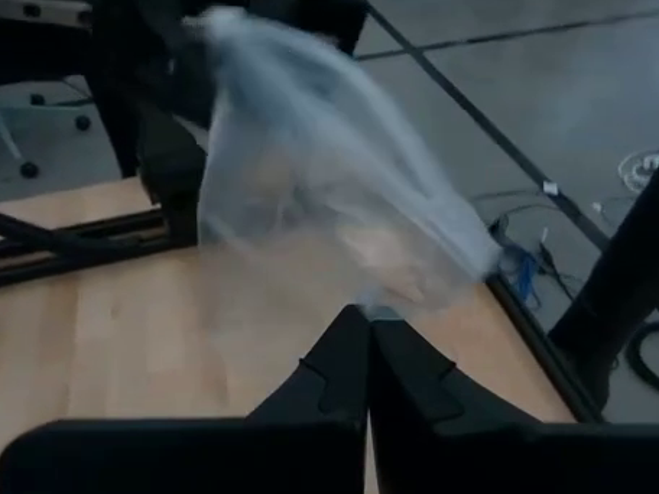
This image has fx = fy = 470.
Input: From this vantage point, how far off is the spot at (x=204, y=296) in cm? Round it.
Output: 60 cm
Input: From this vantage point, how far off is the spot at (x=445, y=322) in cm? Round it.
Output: 57 cm
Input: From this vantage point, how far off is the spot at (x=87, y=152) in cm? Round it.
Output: 209 cm
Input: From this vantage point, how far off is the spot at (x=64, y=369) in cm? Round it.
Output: 52 cm
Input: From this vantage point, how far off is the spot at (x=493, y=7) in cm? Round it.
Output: 316 cm
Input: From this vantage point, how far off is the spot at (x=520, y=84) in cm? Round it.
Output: 249 cm
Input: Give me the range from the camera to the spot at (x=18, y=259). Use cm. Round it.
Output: 62 cm
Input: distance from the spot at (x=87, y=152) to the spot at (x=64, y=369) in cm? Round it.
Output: 185 cm
